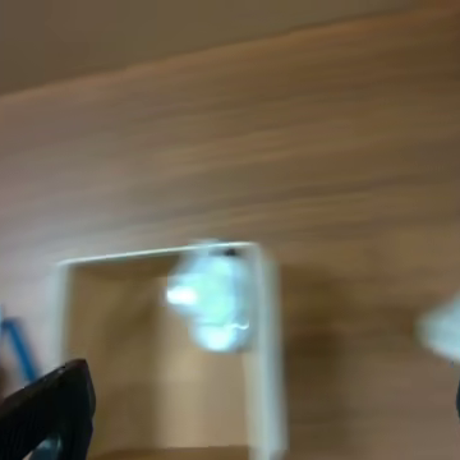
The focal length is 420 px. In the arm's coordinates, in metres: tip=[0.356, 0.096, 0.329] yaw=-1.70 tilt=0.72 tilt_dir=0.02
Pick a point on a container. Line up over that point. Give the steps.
Container: at (189, 398)
Spot straight below the gripper: (330, 356)
Gap right in the picture ≈ -0.148 m
Gap up in the picture ≈ -0.043 m
Picture right, in the arm's axes = (cos(yaw), sin(yaw)) = (cos(-1.70), sin(-1.70)) = (-0.129, -0.992)
Picture up, in the arm's axes = (-sin(yaw), cos(yaw)) = (0.992, -0.129)
Move = gap right × picture right + gap up × picture up = -0.148 × (-0.129, -0.992) + (-0.043) × (0.992, -0.129) = (-0.024, 0.152) m
New position = tip + move = (0.356, 0.096) + (-0.024, 0.152) = (0.332, 0.248) m
Length of the move = √((-0.024)² + 0.152²) = 0.154 m
Lined up before moving (within 0.02 m)? 0.154 ≥ 0.02, so no
